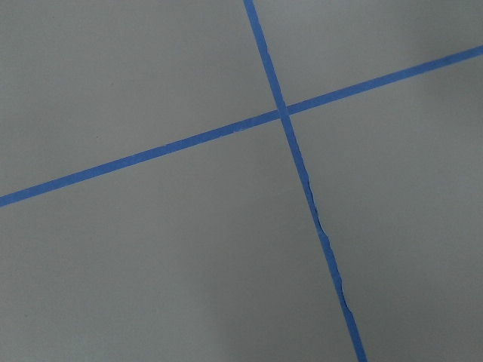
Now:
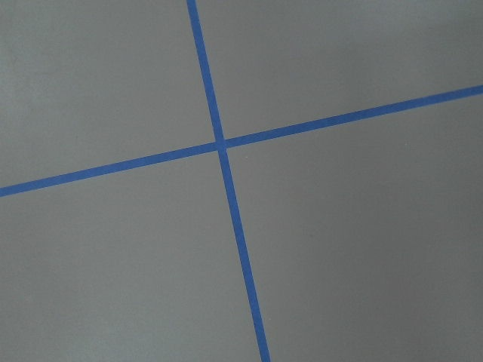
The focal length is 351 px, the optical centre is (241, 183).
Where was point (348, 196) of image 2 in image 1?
[65, 268]
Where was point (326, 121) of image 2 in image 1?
[32, 191]
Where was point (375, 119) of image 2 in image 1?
[85, 183]
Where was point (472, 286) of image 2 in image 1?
[206, 345]
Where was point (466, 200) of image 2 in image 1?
[191, 257]
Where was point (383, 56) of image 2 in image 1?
[86, 114]
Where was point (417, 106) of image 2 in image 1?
[130, 165]
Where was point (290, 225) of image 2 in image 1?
[5, 306]
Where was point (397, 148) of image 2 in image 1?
[112, 211]
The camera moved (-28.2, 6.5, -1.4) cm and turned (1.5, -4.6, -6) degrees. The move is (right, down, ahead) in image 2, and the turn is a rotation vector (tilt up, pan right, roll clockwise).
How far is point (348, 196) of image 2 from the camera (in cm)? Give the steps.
Same point in image 1: (65, 268)
Lens distortion: small
Corrected for the turn = (65, 268) rotated by (-1.5, 4.6, 6) degrees = (90, 258)
Disparity in x = 90 - 348 = -258 px
Pixels from centre = 90 - 241 = -151 px
Depth = (focal length · move right - pixels from centre · move ahead) / disparity = (351 · (-28.2) - (-151) · (-1.4)) / (-258) = (-9898.2 - 211.4) / (-258) = -10109.6 / (-258) = 39.2 cm
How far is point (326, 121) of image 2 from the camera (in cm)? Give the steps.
Same point in image 1: (32, 191)
Lens distortion: small
Corrected for the turn = (32, 191) rotated by (-1.5, 4.6, 6) degrees = (68, 180)
Disparity in x = 68 - 326 = -258 px
Pixels from centre = 68 - 241 = -173 px
Depth = (focal length · move right - pixels from centre · move ahead) / disparity = (351 · (-28.2) - (-173) · (-1.4)) / (-258) = (-9898.2 - 242.2) / (-258) = -10140.4 / (-258) = 39.3 cm
